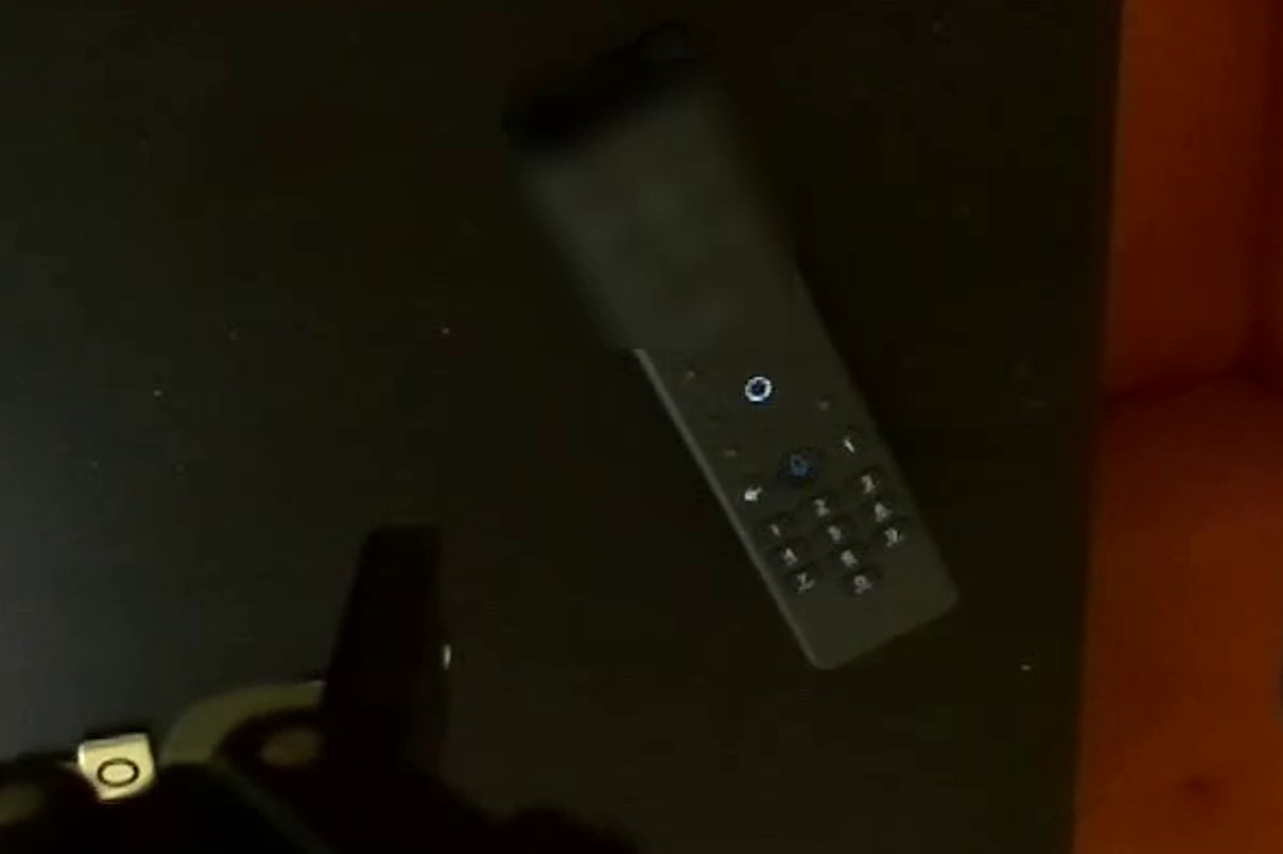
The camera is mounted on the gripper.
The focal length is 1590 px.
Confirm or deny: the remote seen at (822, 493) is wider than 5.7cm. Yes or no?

No.

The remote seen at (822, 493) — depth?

16.1in.

